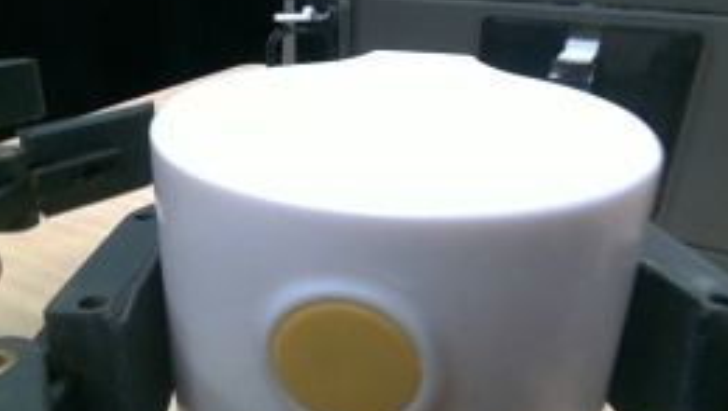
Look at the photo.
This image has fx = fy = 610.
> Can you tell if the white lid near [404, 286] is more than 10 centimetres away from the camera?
No
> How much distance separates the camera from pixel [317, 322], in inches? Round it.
2 inches
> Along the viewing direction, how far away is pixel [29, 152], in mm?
164 millimetres
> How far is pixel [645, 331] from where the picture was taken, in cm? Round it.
8 centimetres
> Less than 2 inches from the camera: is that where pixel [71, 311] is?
No
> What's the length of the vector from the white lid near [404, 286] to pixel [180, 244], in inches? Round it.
1 inch
